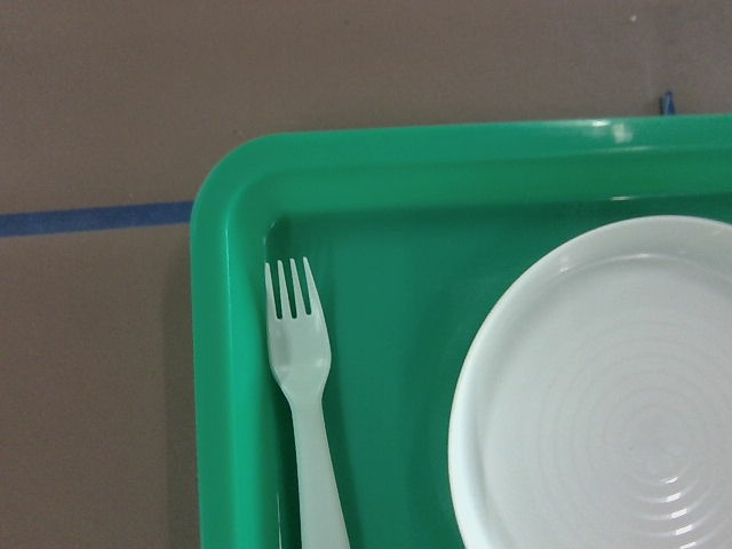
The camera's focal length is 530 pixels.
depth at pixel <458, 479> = 22 centimeters.
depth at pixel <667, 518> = 24 centimeters.
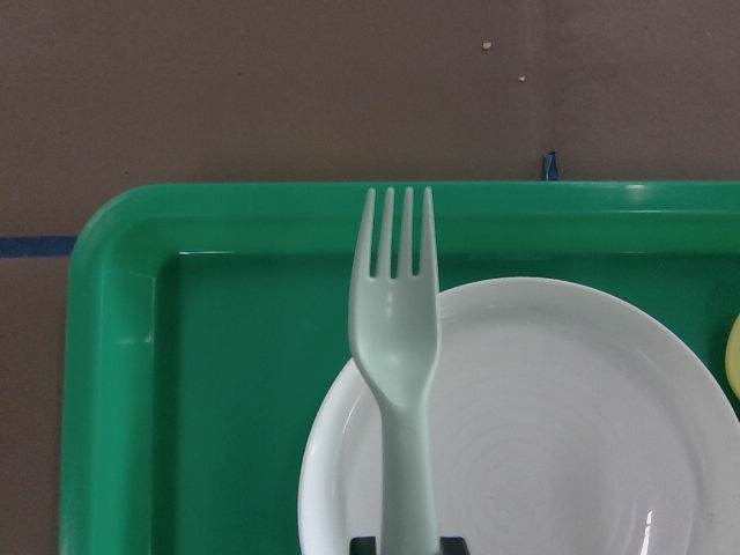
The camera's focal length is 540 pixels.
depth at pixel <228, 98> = 26 centimeters.
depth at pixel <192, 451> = 25 centimeters.
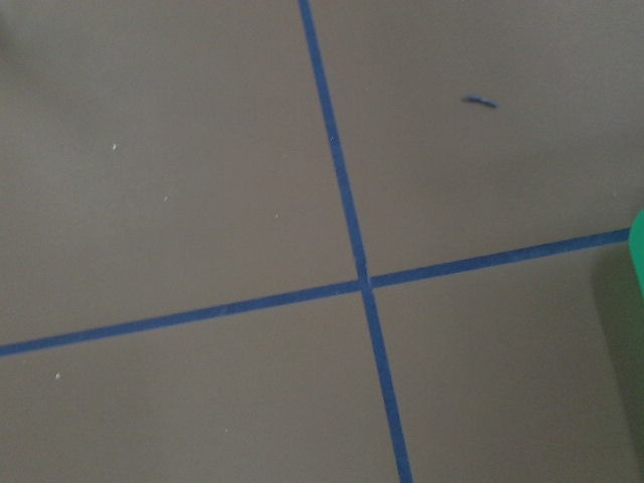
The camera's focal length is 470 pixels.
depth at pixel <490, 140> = 39 centimeters.
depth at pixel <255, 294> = 40 centimeters.
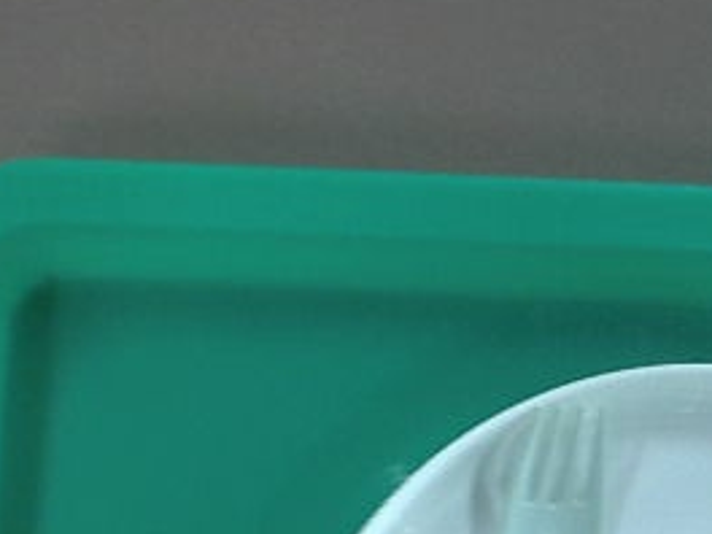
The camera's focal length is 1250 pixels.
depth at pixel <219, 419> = 26 centimeters.
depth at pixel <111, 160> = 24 centimeters.
